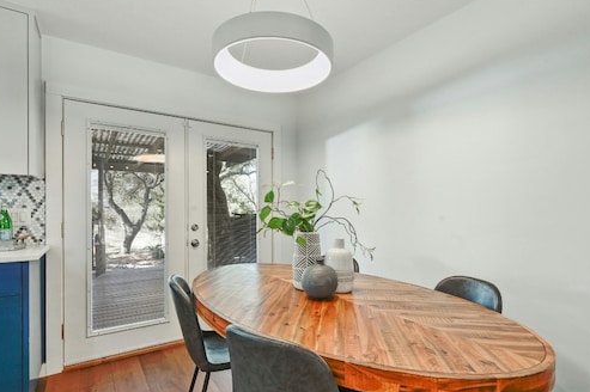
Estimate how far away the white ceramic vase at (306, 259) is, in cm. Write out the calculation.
Opposite edges: (304, 232), (302, 289)
True size ~ 29.1 cm
Apparent size = sqrt((304 - 302)**2 + (289 - 232)**2) = 57 px
Focal length ~ 330 px
Depth = focal length * true size / apparent size = 330 * 29.1 / 57 = 168.5 cm
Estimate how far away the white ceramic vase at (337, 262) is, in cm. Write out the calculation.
Opposite edges: (333, 243), (351, 291)
True size ~ 24.9 cm
Apparent size = sqrt((351 - 333)**2 + (291 - 243)**2) = 51 px
Depth = focal length * true size / apparent size = 330 * 24.9 / 51 = 161.1 cm
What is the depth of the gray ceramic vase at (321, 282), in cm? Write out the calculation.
Opposite edges: (319, 263), (320, 300)
True size ~ 16.2 cm
Apparent size = sqrt((320 - 319)**2 + (300 - 263)**2) = 37 px
Depth = focal length * true size / apparent size = 330 * 16.2 / 37 = 144.5 cm
